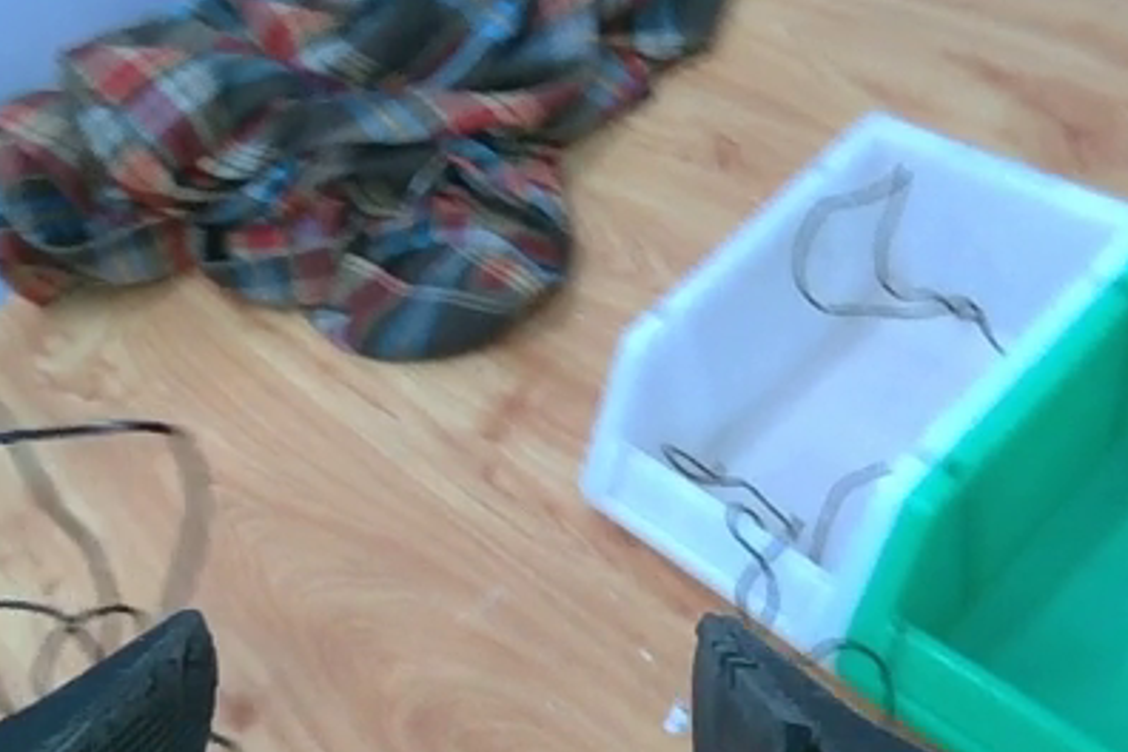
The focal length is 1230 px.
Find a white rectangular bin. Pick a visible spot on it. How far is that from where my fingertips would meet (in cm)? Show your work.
Where the fingertips would meet: pixel (455, 647), depth ~ 14.9 cm
White rectangular bin: pixel (787, 405), depth ~ 49.5 cm
Ahead = object depth - fingertip depth = 49.5 - 14.9 = 34.6 cm
Right of the fingertips ~ 12.0 cm
Down from the fingertips ~ -5.2 cm
Total distance = sqrt(ahead**2 + right**2 + down**2) = sqrt(34.6**2 + 12.0**2 + (-5.2)**2) = 37.0 cm
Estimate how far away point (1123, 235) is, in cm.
40.1
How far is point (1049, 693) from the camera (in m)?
0.40
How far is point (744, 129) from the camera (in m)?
0.61
